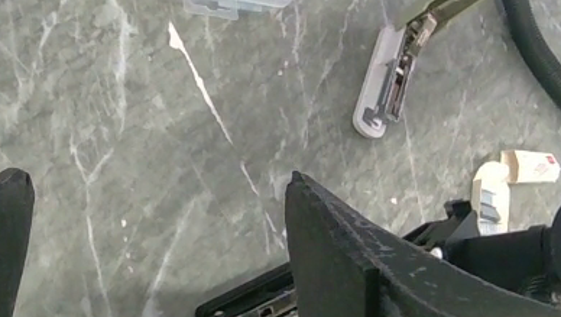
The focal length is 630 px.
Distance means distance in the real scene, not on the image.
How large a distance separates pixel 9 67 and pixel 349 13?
0.967ft

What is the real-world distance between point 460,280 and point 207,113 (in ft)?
1.218

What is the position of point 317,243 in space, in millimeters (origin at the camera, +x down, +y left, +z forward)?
(15, -6, 118)

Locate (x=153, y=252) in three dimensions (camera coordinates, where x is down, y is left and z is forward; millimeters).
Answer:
(62, 85, 414)

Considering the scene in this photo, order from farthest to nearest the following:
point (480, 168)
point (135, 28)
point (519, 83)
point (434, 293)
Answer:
point (519, 83), point (480, 168), point (135, 28), point (434, 293)

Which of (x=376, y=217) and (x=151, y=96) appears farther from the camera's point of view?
(x=376, y=217)

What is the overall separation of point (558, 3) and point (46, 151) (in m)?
0.591

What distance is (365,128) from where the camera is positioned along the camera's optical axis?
20.86 inches

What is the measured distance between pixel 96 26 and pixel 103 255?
153 millimetres

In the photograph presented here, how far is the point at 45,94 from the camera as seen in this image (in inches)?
15.09

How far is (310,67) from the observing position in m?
0.512

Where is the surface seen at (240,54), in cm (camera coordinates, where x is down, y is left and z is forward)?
(-8.0, 3.1, 47.5)

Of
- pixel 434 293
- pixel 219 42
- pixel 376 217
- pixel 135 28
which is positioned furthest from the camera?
pixel 376 217

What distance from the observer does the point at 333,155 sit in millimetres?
512

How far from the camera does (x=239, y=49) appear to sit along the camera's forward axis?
474 millimetres

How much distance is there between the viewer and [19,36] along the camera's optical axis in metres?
0.378

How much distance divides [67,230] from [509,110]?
0.451m

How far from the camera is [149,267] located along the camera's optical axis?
410 millimetres

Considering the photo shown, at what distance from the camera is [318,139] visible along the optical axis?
19.92 inches

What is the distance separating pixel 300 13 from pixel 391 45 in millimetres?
95

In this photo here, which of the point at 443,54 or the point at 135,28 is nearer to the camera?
the point at 135,28

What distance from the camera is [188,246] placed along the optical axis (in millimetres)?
428

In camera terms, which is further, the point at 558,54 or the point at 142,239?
the point at 558,54
